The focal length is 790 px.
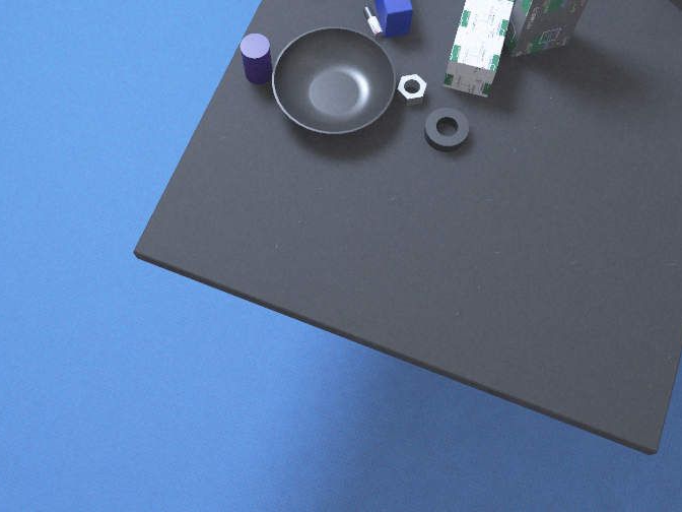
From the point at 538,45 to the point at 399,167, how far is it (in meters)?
0.290

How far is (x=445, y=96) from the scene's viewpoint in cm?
118.1

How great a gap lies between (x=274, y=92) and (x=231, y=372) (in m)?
0.809

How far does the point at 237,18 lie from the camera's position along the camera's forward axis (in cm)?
207.6

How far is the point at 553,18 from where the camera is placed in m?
1.135

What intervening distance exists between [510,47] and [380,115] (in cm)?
24.4

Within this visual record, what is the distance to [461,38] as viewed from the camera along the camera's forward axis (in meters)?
1.134

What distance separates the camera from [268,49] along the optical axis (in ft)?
3.688

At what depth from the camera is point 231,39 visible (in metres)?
2.054

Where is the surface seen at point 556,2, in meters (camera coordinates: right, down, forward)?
(0.299, -0.351, 1.099)

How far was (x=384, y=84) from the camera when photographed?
3.809 feet

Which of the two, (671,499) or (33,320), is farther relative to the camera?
(33,320)

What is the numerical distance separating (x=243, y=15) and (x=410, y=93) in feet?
3.496

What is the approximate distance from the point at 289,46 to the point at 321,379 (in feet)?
2.727

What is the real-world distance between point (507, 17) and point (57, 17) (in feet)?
4.538

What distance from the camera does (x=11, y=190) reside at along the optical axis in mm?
1900

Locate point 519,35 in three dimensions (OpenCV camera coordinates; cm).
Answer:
(26.0, -32.2, 115.4)

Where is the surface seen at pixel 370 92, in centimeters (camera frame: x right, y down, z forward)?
(4.4, -24.2, 117.2)

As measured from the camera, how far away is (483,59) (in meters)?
1.122
